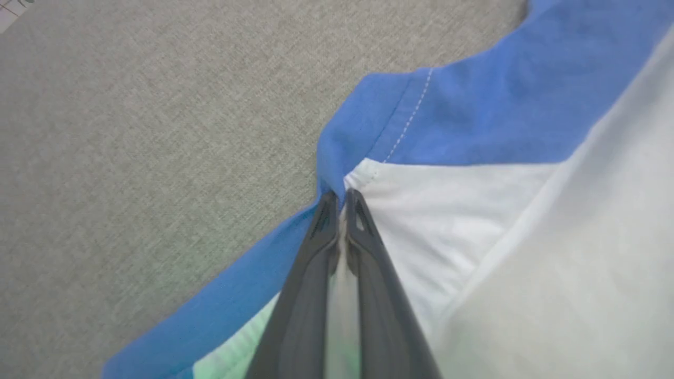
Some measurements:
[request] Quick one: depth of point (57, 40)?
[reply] About 0.120 metres from the camera.
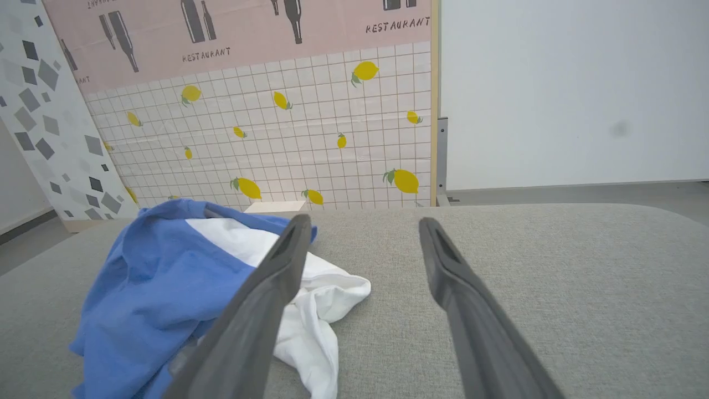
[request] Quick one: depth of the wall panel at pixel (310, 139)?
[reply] About 0.900 metres from the camera.
